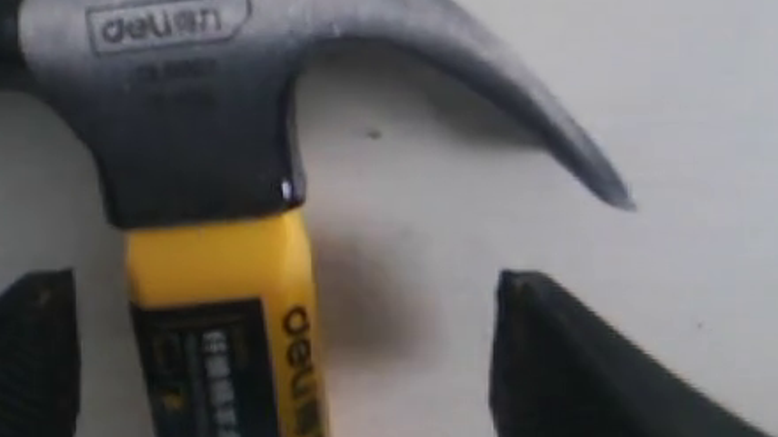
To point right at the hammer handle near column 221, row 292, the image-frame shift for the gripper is up.
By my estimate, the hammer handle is 4 inches from the camera.
